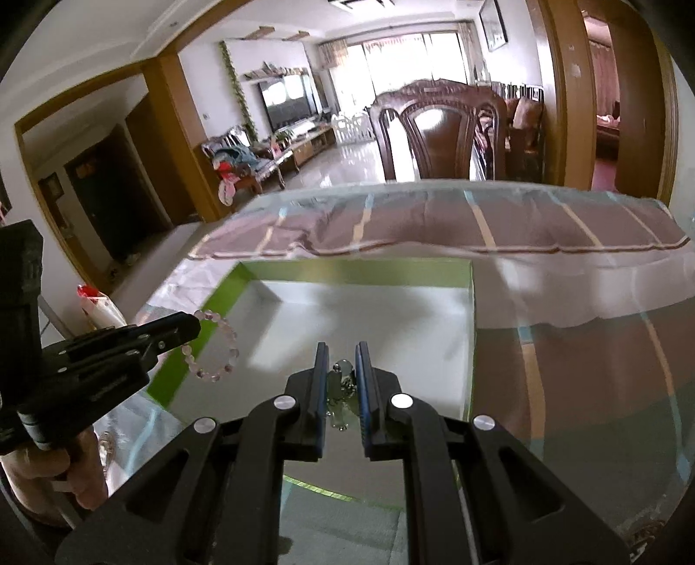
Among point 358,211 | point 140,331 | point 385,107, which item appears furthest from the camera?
point 385,107

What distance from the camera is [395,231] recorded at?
0.418 metres

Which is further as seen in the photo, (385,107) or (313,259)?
(385,107)

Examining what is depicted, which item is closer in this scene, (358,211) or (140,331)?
(140,331)

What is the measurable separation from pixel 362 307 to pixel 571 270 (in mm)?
285

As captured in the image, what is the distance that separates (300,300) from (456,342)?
190 millimetres

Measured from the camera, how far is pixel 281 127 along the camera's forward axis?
12.503 feet

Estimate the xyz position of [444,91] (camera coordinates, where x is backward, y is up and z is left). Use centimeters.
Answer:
(-62.3, 58.8, -30.9)

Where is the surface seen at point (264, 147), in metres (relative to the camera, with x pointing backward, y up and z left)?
(-3.017, 1.738, 1.020)

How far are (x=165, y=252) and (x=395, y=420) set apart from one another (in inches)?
140.87

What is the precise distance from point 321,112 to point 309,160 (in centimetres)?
165.4

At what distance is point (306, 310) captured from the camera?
329 millimetres

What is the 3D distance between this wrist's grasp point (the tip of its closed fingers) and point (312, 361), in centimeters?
15.4

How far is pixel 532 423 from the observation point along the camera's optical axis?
0.526ft

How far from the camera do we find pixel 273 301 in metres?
0.349

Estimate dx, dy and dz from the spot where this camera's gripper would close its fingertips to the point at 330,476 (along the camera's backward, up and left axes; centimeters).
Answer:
(-4.7, -12.2, 1.2)

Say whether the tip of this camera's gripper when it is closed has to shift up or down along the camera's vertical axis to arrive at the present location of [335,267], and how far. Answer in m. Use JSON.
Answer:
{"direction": "up", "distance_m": 0.052}

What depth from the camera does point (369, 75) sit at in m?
4.253

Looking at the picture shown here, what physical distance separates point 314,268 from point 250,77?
13.927 feet

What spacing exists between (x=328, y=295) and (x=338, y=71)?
19.660 ft

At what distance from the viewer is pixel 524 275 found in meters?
0.274

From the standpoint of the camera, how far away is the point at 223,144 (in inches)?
108.97

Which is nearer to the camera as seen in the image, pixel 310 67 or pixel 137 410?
pixel 137 410

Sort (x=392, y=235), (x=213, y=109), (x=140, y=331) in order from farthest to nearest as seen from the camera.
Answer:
(x=213, y=109) → (x=392, y=235) → (x=140, y=331)

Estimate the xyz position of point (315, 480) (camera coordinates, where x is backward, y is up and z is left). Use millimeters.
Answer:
(-176, -164, 23)

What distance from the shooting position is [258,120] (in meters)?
3.338

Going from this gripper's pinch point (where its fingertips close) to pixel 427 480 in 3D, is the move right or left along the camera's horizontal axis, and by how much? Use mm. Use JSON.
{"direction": "right", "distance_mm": 16}
